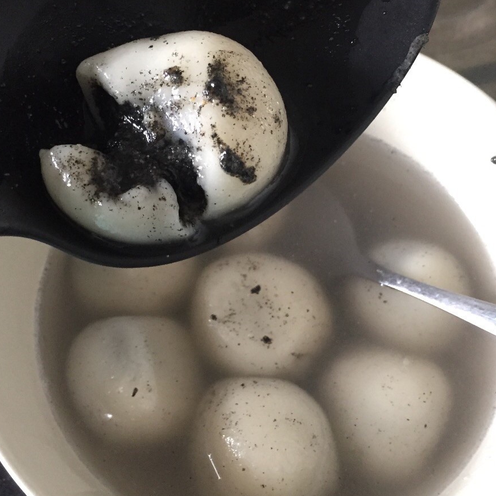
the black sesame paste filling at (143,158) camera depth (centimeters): 13.7
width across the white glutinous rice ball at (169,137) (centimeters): 3.0
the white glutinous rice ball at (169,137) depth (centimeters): 13.7
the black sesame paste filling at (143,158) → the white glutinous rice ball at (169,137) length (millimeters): 5
